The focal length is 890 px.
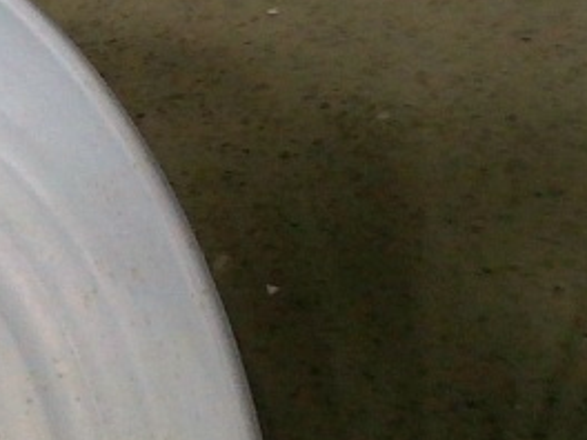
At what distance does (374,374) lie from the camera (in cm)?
23.2

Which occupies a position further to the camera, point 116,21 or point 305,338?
point 116,21

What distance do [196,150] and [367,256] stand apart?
6.8cm

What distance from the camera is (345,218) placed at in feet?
0.852

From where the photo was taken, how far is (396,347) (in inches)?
9.27

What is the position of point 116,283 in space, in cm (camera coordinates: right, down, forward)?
(-2.4, 0.9, 11.9)

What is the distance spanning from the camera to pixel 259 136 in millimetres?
281

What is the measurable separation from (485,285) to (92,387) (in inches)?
5.62

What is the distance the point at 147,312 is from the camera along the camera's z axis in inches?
4.53

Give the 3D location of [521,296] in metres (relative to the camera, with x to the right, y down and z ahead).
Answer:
(0.058, 0.020, 0.238)

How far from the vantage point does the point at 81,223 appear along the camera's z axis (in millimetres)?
123

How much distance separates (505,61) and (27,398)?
198 mm

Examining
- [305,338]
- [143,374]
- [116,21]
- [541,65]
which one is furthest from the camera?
[116,21]

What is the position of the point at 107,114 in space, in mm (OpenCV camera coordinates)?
(-21, -12, 100)

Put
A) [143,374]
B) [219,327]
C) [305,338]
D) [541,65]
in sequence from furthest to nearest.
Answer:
[541,65] > [305,338] > [143,374] > [219,327]

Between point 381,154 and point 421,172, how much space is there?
0.013m

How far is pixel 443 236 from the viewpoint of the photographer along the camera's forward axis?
0.251 meters

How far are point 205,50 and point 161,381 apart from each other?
0.206 meters

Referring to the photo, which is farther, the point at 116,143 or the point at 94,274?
the point at 94,274

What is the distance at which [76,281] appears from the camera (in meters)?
0.124

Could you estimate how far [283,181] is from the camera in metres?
0.270

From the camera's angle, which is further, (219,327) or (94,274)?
(94,274)

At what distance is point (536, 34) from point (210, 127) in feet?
0.331
